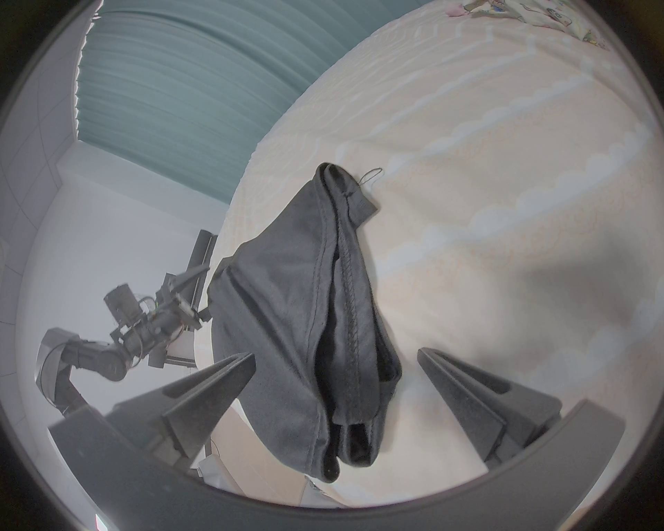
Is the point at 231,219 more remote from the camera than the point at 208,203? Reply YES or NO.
NO

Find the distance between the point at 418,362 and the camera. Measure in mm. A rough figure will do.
~77 millimeters

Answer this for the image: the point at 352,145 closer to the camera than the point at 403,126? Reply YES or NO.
NO

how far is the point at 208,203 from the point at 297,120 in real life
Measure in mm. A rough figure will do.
~2117 millimeters

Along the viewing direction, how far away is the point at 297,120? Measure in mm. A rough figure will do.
~460 millimeters

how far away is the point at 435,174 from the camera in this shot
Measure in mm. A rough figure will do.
~101 millimeters

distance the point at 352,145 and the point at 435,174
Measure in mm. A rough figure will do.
~116 millimeters

